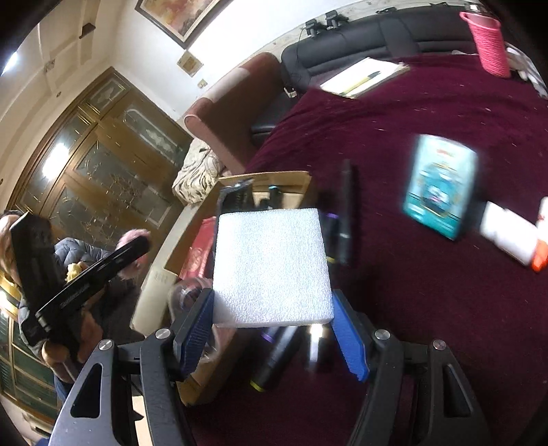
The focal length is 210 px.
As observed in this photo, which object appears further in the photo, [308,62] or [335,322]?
[308,62]

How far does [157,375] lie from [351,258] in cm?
18.4

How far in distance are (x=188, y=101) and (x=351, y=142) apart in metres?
2.921

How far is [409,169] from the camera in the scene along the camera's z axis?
194mm

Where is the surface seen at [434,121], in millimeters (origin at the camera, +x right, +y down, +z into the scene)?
(229, -161, 193)

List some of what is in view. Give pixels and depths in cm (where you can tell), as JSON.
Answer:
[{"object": "dark markers", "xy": [346, 206], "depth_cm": 21.5}, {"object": "seated person", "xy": [68, 260]}, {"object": "square white foam block", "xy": [270, 260], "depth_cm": 12.4}]

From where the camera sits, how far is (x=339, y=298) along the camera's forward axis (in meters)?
0.104

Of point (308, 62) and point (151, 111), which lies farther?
point (151, 111)

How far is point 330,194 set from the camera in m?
0.252

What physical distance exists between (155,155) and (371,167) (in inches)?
125.55

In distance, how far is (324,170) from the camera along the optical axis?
283 mm

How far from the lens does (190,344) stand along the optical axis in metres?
0.074

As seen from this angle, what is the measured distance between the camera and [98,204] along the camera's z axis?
6.853 feet

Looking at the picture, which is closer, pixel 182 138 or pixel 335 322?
pixel 335 322

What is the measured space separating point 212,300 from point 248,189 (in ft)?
0.627

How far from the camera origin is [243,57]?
4.706 feet

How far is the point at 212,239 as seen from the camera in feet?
0.944

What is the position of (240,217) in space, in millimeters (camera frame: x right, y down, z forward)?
(-21, -13, 140)
